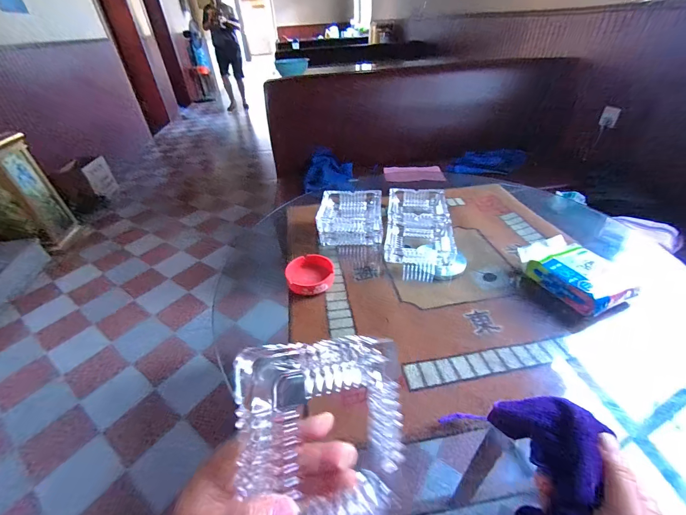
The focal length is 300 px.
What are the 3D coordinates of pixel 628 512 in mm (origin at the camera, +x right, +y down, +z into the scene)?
(212, 189, 227)

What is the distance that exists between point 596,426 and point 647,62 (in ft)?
5.999

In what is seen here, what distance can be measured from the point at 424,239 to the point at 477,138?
45.31 inches

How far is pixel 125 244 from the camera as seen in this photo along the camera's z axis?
6.601ft

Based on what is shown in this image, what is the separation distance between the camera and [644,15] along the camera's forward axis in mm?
1330

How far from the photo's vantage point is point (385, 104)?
66.09 inches

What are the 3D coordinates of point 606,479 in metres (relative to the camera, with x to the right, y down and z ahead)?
(0.212, 0.178, 0.246)

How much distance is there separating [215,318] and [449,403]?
1.315 metres

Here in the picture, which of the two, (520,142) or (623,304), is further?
(520,142)

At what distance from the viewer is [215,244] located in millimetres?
2188

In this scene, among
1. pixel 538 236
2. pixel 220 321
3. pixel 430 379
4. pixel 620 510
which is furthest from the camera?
pixel 220 321

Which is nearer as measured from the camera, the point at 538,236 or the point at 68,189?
the point at 538,236

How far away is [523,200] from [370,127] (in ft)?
2.842

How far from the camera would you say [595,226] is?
1138 mm

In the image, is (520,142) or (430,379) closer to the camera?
(430,379)

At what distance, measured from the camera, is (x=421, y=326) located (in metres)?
0.544

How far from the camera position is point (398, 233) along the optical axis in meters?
0.746

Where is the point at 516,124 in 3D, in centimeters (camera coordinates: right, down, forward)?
(87.2, -67.1, 153.5)

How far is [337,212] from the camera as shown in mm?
787

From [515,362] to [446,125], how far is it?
1.488m

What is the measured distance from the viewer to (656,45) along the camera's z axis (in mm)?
1296

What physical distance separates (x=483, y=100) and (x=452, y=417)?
1699 mm

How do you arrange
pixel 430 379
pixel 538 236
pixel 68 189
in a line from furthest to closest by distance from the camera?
pixel 68 189 → pixel 538 236 → pixel 430 379
